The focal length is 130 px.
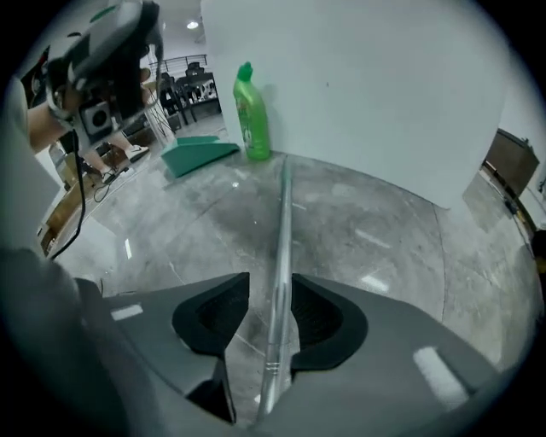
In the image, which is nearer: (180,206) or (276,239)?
(276,239)

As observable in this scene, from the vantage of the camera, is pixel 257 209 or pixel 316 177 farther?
pixel 316 177

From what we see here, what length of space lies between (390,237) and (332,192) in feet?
0.419

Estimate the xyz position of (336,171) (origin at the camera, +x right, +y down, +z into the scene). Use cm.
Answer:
(14.9, -10.5, 27.5)

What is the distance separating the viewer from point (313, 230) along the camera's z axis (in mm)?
183

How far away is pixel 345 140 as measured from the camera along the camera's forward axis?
24.4 centimetres

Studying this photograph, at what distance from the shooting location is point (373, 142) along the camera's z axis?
21.0 cm

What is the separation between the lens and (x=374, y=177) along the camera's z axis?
253 mm

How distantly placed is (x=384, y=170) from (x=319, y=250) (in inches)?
9.97

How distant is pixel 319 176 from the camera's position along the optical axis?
0.269m

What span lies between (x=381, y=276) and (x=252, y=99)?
0.404m

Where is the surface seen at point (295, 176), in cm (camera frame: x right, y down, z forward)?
(5.0, -8.9, 27.5)

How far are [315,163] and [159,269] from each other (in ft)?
1.281

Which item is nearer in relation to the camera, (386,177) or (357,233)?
(357,233)

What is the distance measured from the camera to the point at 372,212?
0.190 metres

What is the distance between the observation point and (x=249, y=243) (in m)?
0.178

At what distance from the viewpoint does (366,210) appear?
7.68 inches

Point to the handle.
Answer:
[281,248]
